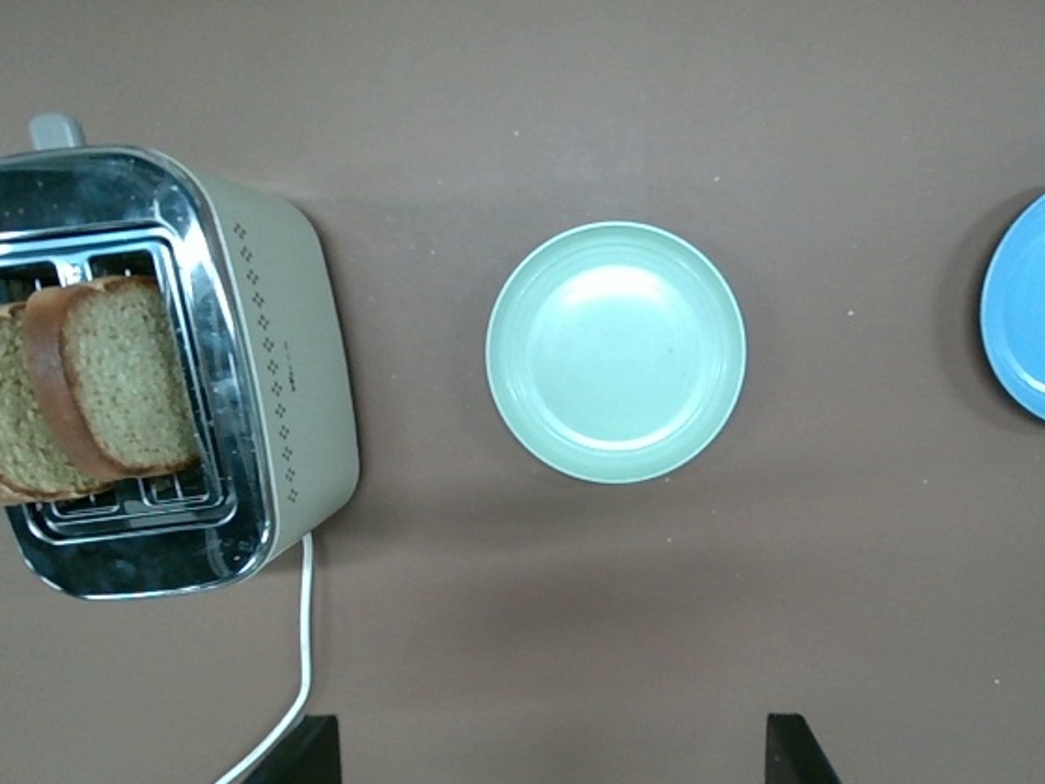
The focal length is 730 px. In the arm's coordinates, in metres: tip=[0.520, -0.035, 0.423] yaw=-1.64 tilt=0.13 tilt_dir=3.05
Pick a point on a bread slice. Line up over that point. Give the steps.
Bread slice: at (103, 359)
Spot straight below the gripper: (589, 419)
Error right in the picture ≈ -0.244 m
Error up in the picture ≈ 0.070 m
Picture right, in the arm's axes = (cos(yaw), sin(yaw)) = (cos(-1.64), sin(-1.64)) = (-0.069, -0.998)
Picture up, in the arm's axes = (-sin(yaw), cos(yaw)) = (0.998, -0.069)
Move = error right * picture right + error up * picture up = -0.244 * (-0.069, -0.998) + 0.070 * (0.998, -0.069) = (0.087, 0.239) m
New position = tip + move = (0.520, -0.035) + (0.087, 0.239) = (0.607, 0.204) m
Distance to move = sqrt(0.087^2 + 0.239^2) = 0.254 m
Lined up before the move (within 0.02 m)? 0.254 >= 0.02, so no
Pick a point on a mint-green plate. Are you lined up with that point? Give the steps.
Mint-green plate: at (618, 327)
Spot straight below the gripper: (589, 419)
Error right in the picture ≈ 0.023 m
Error up in the picture ≈ 0.073 m
Picture right, in the arm's axes = (cos(yaw), sin(yaw)) = (cos(-1.64), sin(-1.64)) = (-0.069, -0.998)
Picture up, in the arm's axes = (-sin(yaw), cos(yaw)) = (0.998, -0.069)
Move = error right * picture right + error up * picture up = 0.023 * (-0.069, -0.998) + 0.073 * (0.998, -0.069) = (0.071, -0.028) m
New position = tip + move = (0.520, -0.035) + (0.071, -0.028) = (0.591, -0.063) m
Distance to move = sqrt(0.071^2 + (-0.028)^2) = 0.076 m
Lined up (within 0.02 m)? 0.076 >= 0.02, so no
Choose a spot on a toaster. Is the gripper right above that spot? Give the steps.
Toaster: at (86, 213)
Spot straight below the gripper: (589, 419)
Error right in the picture ≈ -0.260 m
Error up in the picture ≈ 0.144 m
Picture right, in the arm's axes = (cos(yaw), sin(yaw)) = (cos(-1.64), sin(-1.64)) = (-0.069, -0.998)
Picture up, in the arm's axes = (-sin(yaw), cos(yaw)) = (0.998, -0.069)
Move = error right * picture right + error up * picture up = -0.260 * (-0.069, -0.998) + 0.144 * (0.998, -0.069) = (0.162, 0.250) m
New position = tip + move = (0.520, -0.035) + (0.162, 0.250) = (0.682, 0.215) m
Distance to move = sqrt(0.162^2 + 0.250^2) = 0.298 m
Lined up (within 0.02 m)? 0.298 >= 0.02, so no
